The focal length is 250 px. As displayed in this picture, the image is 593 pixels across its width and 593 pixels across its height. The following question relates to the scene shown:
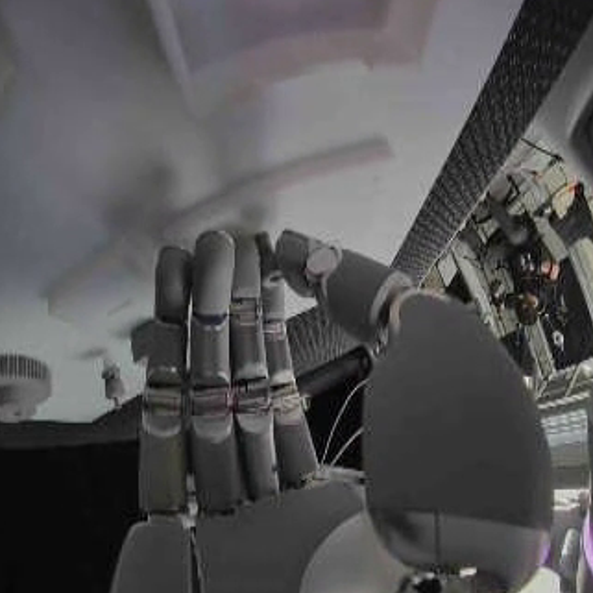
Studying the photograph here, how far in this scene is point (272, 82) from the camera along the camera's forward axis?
74 millimetres

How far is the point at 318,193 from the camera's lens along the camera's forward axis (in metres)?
0.125

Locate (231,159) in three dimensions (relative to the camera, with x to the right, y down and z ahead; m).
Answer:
(-0.026, -0.043, 0.093)

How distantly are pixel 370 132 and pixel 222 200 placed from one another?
71mm

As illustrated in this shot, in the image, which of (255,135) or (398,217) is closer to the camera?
(255,135)

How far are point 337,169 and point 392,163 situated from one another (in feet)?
0.116

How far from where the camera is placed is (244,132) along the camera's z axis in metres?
0.086

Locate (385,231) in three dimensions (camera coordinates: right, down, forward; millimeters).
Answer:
(69, -42, 187)

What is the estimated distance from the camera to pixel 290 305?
0.228 meters

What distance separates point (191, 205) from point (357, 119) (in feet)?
0.250

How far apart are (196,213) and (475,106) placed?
159 millimetres

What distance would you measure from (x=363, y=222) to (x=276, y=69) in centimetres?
10.8

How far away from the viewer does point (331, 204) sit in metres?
0.135

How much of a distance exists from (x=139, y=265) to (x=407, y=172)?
153mm

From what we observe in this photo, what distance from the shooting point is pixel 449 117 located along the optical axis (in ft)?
0.349

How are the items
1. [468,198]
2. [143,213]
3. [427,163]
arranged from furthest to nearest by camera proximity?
[468,198] → [427,163] → [143,213]

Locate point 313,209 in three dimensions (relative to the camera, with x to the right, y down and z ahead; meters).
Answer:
(0.009, -0.038, 0.133)

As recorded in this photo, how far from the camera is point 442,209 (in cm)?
20.3

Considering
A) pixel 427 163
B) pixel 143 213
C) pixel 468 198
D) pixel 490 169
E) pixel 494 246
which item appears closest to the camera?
pixel 143 213

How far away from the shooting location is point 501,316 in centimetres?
200.2

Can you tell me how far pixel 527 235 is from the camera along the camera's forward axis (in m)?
1.374

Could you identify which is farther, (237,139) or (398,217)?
(398,217)
